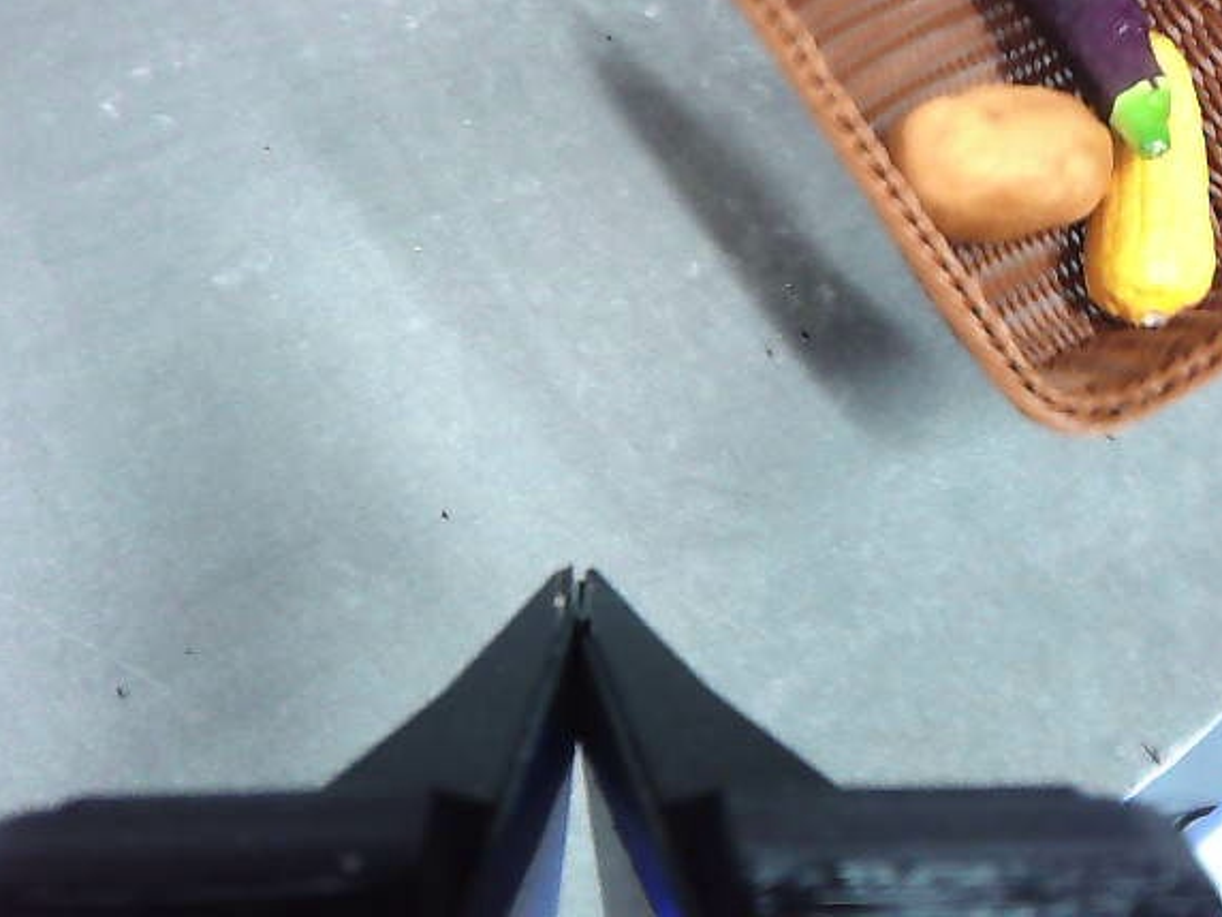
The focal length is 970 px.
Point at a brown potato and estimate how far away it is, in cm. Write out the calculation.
Pixel: (1003, 163)
Edge pixels: (984, 87), (1025, 233)
Span in pixels = √((1025 - 984)² + (233 - 87)²) = 152 px
Actual span ≈ 6.1 cm
Depth = focal length · actual span / span in pixels = 970 · 6.1 / 152 = 38.9 cm
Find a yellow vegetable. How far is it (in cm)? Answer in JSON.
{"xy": [1150, 234], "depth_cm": 38.0}
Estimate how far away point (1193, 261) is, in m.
0.376
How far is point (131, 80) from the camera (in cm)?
55.0
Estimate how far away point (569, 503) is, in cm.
45.2
